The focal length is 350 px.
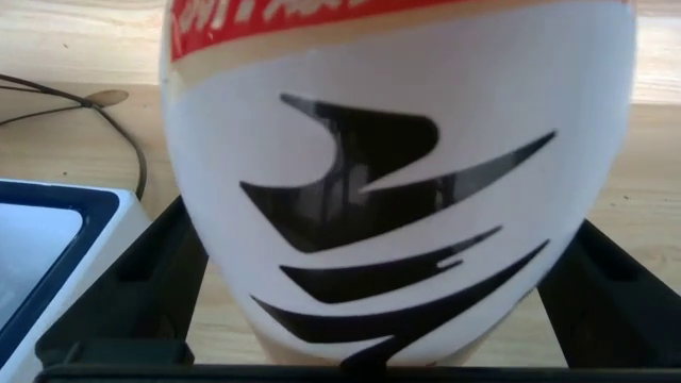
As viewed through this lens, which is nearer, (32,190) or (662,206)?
(32,190)

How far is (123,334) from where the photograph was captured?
0.208 feet

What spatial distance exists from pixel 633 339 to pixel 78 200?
200 mm

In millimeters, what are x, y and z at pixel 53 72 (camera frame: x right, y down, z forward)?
(-327, -135, 395)

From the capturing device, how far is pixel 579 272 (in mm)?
82

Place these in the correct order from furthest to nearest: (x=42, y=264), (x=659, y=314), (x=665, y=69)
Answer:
1. (x=665, y=69)
2. (x=42, y=264)
3. (x=659, y=314)

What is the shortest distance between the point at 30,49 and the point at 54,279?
0.392 meters

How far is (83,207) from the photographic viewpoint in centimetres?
15.4

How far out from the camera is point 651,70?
339 millimetres

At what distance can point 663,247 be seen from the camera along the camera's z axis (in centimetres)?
24.5

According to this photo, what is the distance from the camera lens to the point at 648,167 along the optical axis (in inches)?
12.60

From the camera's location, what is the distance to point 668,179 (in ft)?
1.012

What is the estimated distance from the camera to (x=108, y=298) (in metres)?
0.069

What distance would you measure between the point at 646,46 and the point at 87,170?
51.9 cm

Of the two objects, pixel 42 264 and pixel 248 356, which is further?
pixel 248 356

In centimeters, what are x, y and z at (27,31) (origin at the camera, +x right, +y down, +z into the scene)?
(-33.1, -17.0, 36.7)

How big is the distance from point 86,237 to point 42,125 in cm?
29.6

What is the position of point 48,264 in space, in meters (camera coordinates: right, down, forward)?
(-0.114, 0.029, 0.135)

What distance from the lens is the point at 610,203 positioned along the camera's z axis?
11.04 inches

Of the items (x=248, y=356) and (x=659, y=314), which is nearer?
(x=659, y=314)

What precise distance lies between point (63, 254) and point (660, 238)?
36.4 centimetres

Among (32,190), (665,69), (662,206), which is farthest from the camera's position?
(665,69)
